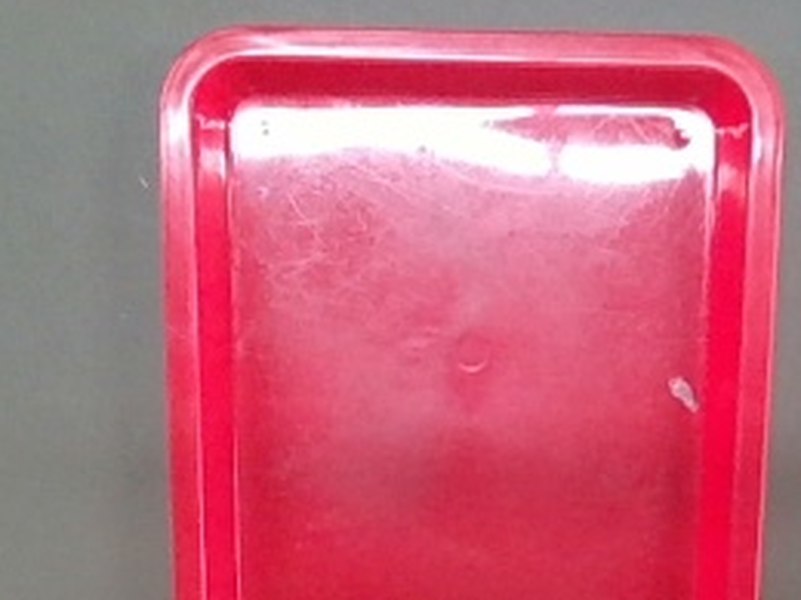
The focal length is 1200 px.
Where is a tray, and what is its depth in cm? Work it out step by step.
Pixel: (469, 260)
Opposite edges: (169, 398), (764, 409)
Span in pixels = sqrt((764 - 169)^2 + (409 - 398)^2) = 595 px
Real span: about 26.3 cm
Distance from the camera = focal length * real span / span in pixels = 1200 * 26.3 / 595 = 53.0 cm
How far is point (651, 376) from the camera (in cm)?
55.2
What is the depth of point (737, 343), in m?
0.53
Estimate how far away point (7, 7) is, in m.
0.52
